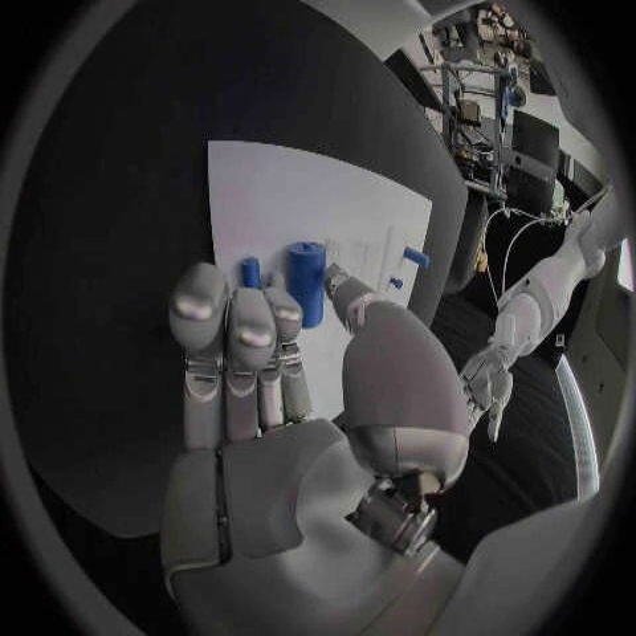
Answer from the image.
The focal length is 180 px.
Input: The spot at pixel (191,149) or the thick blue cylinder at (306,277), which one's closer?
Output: spot at pixel (191,149)
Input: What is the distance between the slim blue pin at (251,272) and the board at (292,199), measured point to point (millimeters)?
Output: 61
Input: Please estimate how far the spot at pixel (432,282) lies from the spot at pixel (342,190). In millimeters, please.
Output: 474
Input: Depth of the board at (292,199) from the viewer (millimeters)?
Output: 137
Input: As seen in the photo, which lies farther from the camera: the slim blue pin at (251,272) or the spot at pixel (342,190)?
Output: spot at pixel (342,190)
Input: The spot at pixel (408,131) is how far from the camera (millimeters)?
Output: 182
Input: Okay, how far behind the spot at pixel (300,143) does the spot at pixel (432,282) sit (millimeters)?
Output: 364
